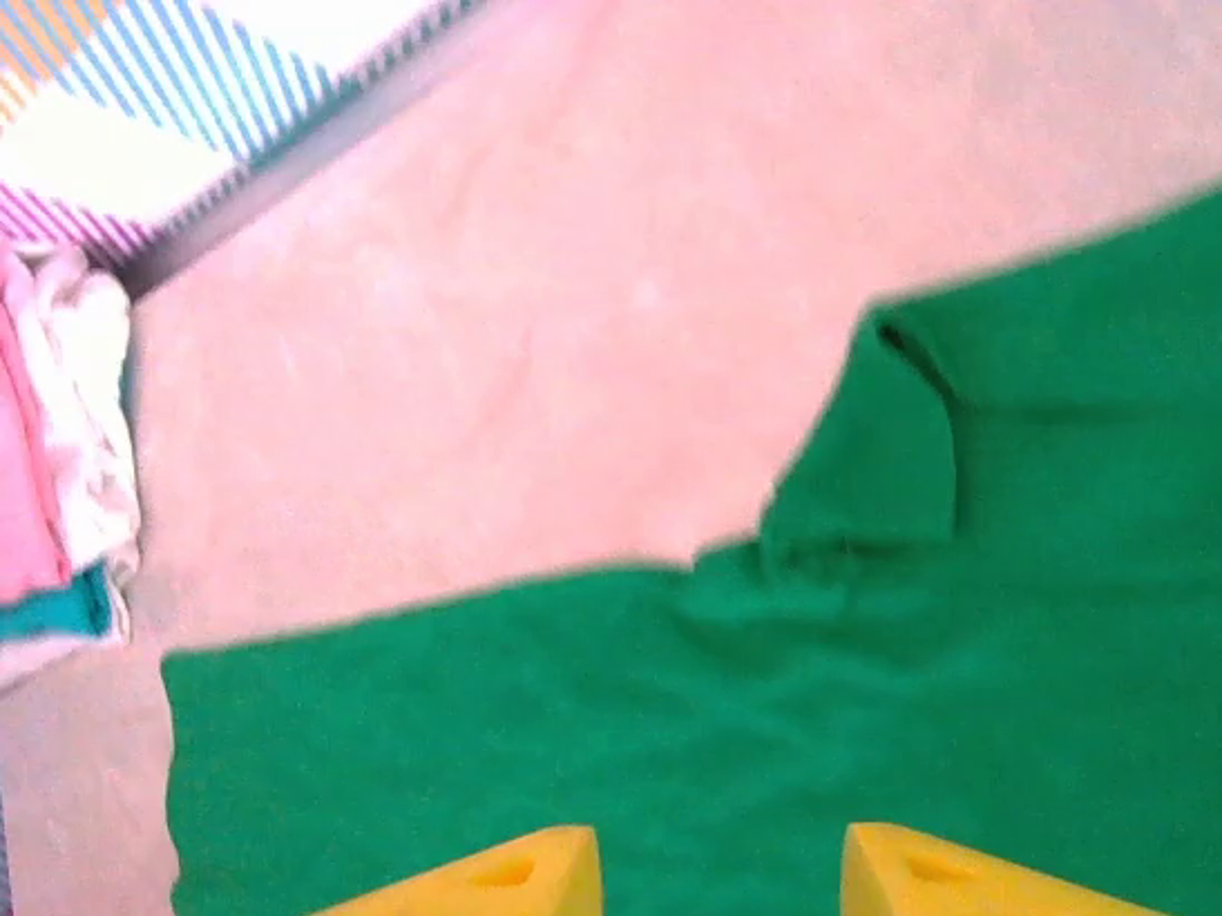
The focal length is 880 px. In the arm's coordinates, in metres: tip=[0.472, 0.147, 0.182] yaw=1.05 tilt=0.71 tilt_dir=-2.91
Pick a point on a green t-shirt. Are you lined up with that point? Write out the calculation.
Green t-shirt: pixel (1075, 608)
Going straight down, the gripper lands at: (1031, 683)
Error right in the picture ≈ 0.012 m
Error up in the picture ≈ 0.021 m
Picture right, in the arm's axes = (cos(yaw), sin(yaw)) = (cos(1.05), sin(1.05)) = (0.498, 0.867)
Picture up, in the arm's axes = (-sin(yaw), cos(yaw)) = (-0.867, 0.498)
Move = error right · picture right + error up · picture up = 0.012 · (0.498, 0.867) + 0.021 · (-0.867, 0.498) = (-0.012, 0.021) m
Target = tip + move = (0.472, 0.147) + (-0.012, 0.021) = (0.460, 0.168) m
Distance to move = √((-0.012)² + 0.021²) = 0.024 m
Lined up (within 0.02 m)? 0.024 ≥ 0.02, so no
